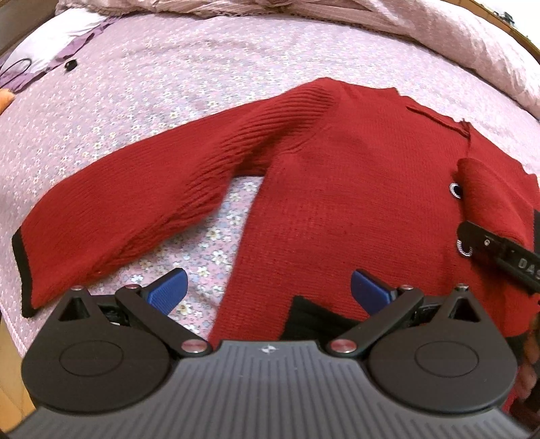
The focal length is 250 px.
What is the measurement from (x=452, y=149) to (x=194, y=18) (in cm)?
59.5

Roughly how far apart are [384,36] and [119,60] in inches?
23.46

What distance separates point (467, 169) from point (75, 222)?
408 millimetres

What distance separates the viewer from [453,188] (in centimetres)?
23.2

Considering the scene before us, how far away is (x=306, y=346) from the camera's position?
0.200 feet

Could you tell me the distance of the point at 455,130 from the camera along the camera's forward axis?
296 millimetres

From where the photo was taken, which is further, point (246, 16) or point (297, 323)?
point (246, 16)

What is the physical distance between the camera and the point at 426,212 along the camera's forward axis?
0.21m

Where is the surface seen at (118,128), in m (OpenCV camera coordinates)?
(-0.177, -0.099, 0.248)

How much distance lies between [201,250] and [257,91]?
0.694ft

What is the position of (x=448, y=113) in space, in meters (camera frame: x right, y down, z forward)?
(0.309, -0.170, 0.330)

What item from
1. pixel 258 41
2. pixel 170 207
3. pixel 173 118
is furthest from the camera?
pixel 258 41

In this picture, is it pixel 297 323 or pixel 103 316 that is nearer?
pixel 103 316

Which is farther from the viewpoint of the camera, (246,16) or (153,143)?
(246,16)

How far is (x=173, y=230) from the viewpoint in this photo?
0.16 meters

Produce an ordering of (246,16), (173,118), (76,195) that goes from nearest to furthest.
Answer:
(76,195)
(173,118)
(246,16)

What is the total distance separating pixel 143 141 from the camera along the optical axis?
22.1cm

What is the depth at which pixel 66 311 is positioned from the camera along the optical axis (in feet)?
0.21

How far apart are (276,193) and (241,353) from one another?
0.16 metres

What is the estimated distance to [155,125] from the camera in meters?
0.25

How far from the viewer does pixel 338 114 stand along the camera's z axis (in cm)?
26.1

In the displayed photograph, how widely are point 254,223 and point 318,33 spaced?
0.46 metres

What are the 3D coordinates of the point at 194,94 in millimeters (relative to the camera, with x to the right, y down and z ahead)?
(-94, -147, 281)
